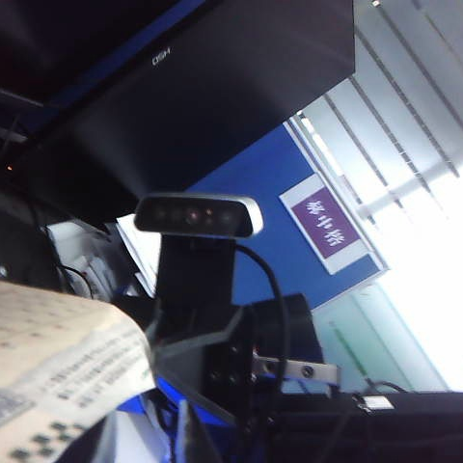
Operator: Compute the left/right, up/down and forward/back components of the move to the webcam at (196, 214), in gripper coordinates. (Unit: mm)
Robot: right: 11mm, down: 38mm, forward: 171mm
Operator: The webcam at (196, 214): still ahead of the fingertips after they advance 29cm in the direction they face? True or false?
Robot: false
